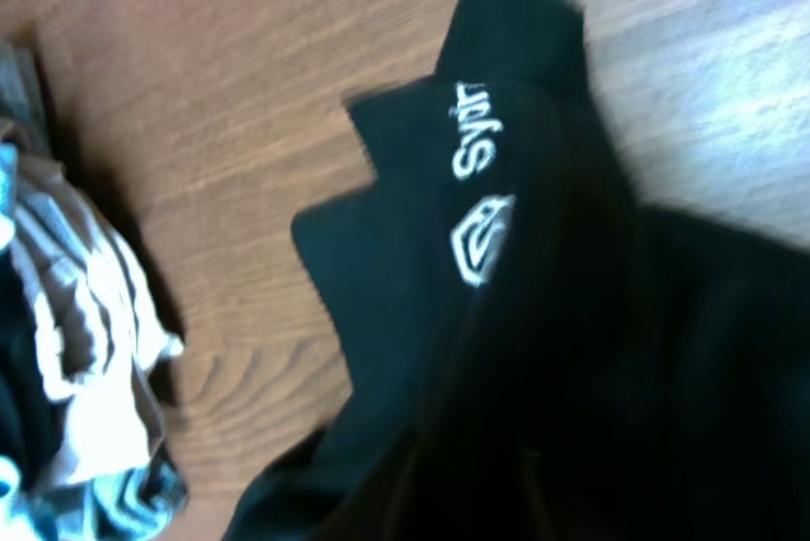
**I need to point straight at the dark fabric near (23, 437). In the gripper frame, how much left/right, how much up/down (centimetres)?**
In the gripper frame, pointing the fingers straight at the dark fabric near (23, 437) calls for a shift of 21.9 centimetres to the left and 10.5 centimetres down.

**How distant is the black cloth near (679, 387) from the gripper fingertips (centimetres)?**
11.7 centimetres away.

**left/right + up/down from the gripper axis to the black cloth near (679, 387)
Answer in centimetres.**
Go 7.8 centimetres to the right and 4.6 centimetres down.

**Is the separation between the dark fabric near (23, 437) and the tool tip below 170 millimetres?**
nope

